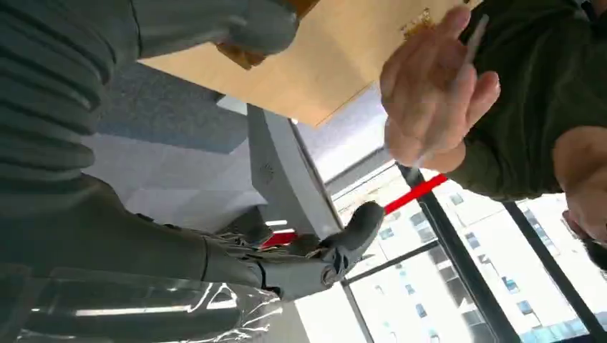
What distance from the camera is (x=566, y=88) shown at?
0.587 metres

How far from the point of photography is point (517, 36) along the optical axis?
0.662 meters

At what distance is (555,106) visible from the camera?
1.955 ft

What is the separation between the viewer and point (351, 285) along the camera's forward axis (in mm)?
3478

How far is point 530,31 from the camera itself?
0.652 meters

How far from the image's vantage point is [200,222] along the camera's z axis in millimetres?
2925
